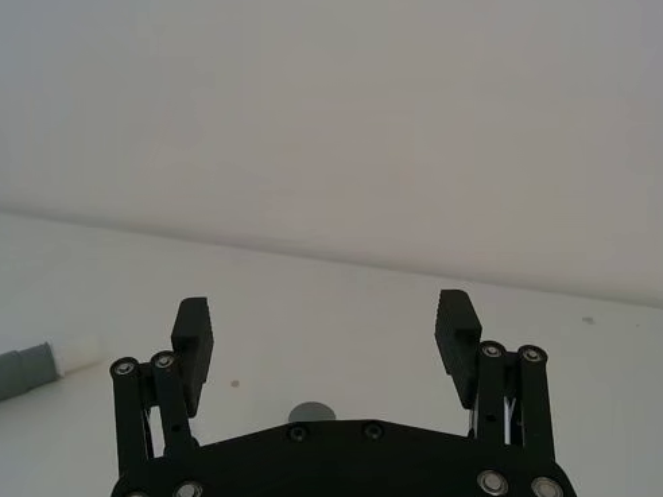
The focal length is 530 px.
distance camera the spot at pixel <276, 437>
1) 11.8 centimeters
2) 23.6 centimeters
1
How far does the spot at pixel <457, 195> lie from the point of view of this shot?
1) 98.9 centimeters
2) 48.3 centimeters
2
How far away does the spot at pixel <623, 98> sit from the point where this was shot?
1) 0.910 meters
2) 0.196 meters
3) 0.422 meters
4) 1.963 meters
3
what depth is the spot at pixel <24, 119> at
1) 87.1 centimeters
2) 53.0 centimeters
2
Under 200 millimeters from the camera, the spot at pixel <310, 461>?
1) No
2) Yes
2
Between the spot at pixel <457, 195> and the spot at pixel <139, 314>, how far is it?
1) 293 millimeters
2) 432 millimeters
1
